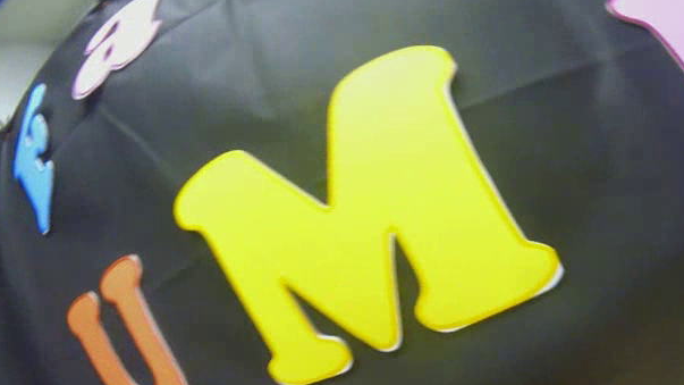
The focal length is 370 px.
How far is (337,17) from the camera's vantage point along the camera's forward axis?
0.33 metres

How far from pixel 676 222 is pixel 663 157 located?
0.07 metres

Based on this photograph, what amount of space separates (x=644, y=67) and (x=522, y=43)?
0.13 metres

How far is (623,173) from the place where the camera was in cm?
24.8

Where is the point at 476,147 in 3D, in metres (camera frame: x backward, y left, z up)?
(-0.290, -0.111, 0.046)

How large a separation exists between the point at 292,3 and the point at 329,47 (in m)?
0.09

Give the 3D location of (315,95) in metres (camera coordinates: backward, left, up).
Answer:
(-0.333, 0.028, 0.102)

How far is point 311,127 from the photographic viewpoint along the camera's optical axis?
33.4 cm

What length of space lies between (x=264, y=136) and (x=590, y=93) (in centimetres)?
30.4

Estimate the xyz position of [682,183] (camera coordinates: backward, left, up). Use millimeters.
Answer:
(-229, -307, 27)

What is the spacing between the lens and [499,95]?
0.939 feet

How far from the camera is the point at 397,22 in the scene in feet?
1.03

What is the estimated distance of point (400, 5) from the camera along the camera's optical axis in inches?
12.39

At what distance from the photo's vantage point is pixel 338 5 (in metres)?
0.33

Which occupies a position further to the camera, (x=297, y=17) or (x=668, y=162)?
(x=297, y=17)

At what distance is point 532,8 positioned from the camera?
0.28 metres

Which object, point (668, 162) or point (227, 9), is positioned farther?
point (227, 9)

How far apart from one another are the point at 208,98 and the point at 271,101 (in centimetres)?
8.2

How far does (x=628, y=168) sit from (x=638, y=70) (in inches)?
4.55

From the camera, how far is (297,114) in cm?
33.8
